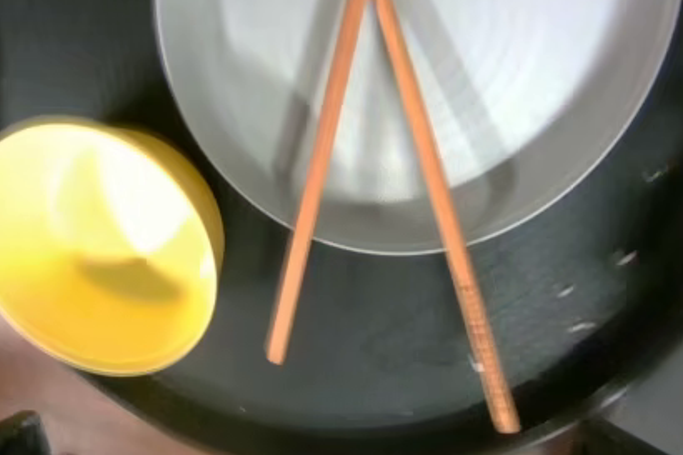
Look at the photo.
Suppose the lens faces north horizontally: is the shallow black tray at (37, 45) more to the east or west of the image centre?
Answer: West
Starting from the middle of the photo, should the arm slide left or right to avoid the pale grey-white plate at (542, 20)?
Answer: Left
